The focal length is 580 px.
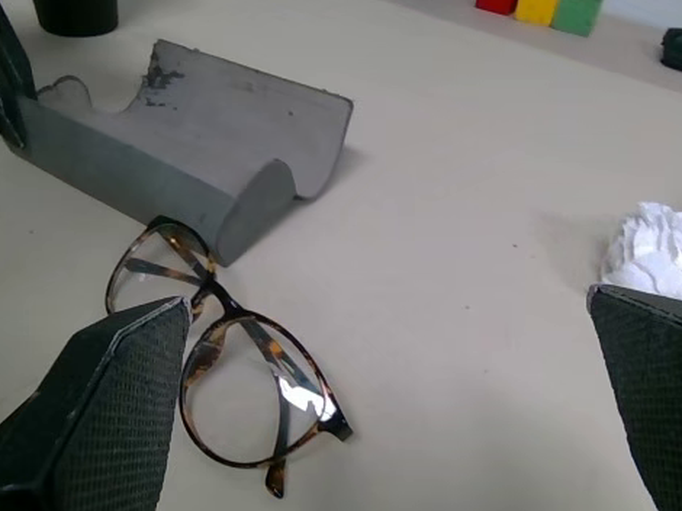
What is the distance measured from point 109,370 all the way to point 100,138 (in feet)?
0.746

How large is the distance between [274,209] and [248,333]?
75 millimetres

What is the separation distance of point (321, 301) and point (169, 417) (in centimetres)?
15.6

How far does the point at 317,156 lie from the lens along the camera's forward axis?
0.302m

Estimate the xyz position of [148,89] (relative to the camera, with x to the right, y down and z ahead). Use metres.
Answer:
(-0.117, -0.102, 0.353)

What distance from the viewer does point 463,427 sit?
202 millimetres

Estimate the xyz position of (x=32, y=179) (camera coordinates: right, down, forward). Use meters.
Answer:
(-0.158, -0.039, 0.292)

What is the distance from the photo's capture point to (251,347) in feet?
0.724

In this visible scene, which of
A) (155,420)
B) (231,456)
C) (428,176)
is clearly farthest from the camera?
(428,176)

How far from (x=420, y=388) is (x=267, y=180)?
0.383 ft

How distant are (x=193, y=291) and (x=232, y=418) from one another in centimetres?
6.6

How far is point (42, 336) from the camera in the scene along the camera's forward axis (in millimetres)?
215

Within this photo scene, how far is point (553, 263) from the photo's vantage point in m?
0.288

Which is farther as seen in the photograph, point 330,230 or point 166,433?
point 330,230

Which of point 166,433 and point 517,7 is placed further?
point 517,7

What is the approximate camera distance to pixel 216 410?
0.198 metres

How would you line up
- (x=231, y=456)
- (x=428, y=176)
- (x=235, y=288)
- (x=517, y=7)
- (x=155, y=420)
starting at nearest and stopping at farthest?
(x=155, y=420) < (x=231, y=456) < (x=235, y=288) < (x=428, y=176) < (x=517, y=7)

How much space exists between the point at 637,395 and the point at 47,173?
0.974 ft

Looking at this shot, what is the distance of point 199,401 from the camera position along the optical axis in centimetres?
20.0

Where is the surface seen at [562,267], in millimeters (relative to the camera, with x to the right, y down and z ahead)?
(111, 6, 287)

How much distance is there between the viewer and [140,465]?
7.6 centimetres

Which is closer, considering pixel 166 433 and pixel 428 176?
pixel 166 433

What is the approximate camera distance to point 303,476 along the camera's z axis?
7.15 inches
